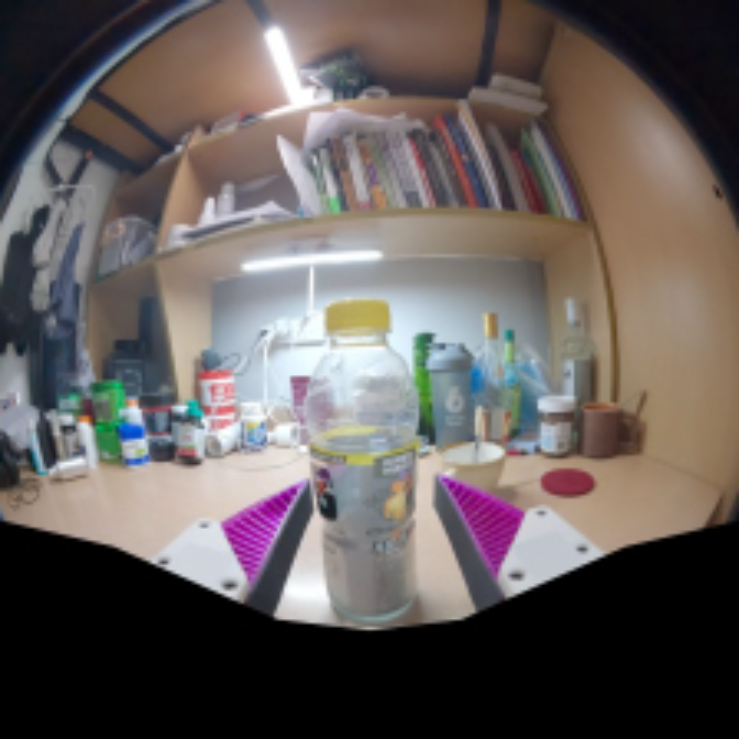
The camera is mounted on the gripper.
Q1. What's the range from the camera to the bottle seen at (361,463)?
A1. about 0.145 metres

